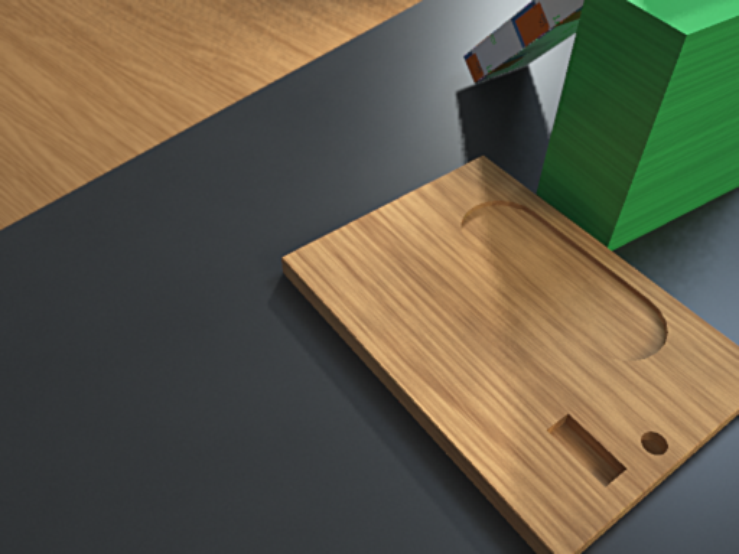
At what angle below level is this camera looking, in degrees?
48

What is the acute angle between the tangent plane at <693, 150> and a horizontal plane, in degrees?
90

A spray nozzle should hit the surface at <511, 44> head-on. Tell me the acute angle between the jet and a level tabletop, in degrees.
1

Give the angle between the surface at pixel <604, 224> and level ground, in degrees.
90

